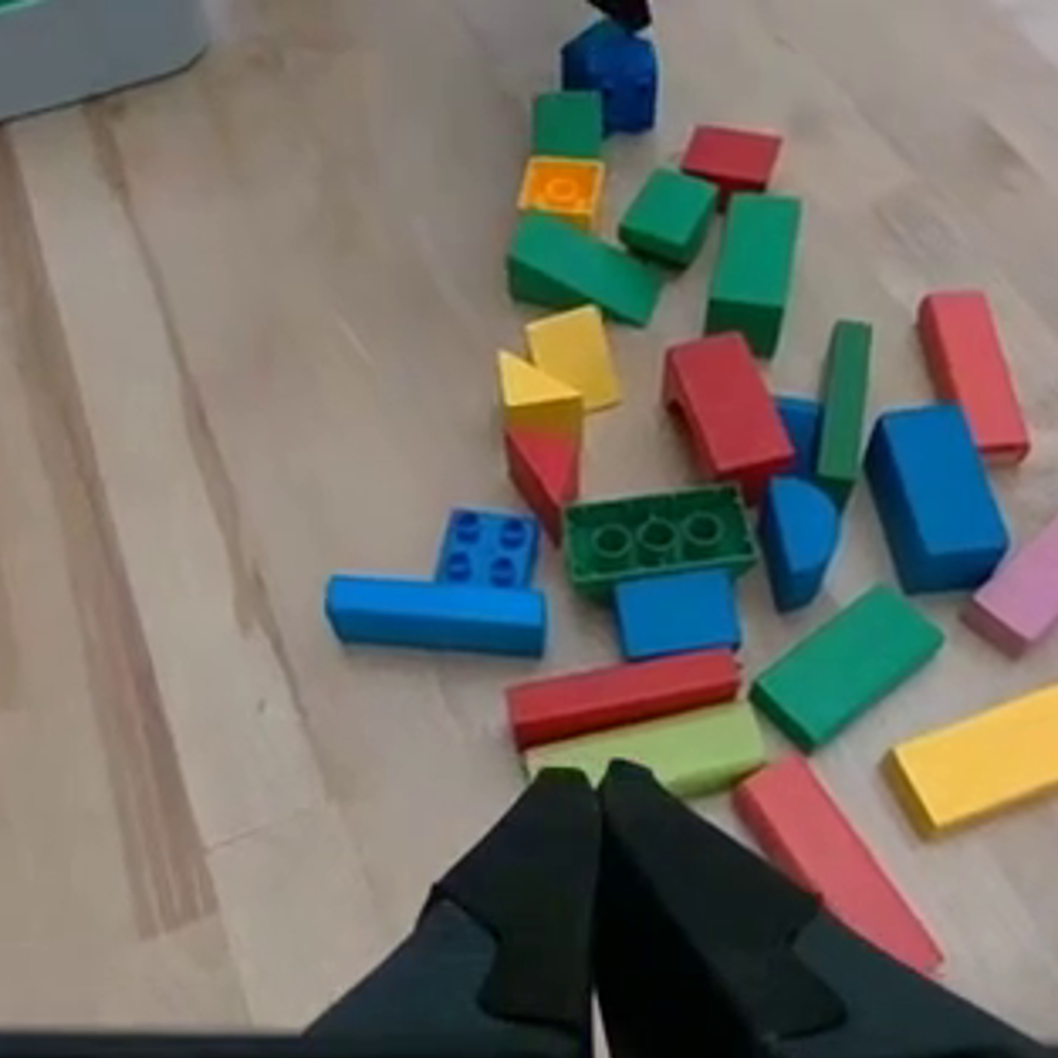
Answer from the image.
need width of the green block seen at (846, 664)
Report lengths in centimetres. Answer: Around 3.0 centimetres.
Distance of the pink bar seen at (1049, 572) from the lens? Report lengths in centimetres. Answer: Around 37.3 centimetres.
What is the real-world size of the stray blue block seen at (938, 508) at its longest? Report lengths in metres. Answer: Around 0.066 metres.
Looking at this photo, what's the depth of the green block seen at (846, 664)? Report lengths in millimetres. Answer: Around 363 millimetres.
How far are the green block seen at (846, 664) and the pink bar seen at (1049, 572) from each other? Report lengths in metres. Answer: Around 0.080 metres.
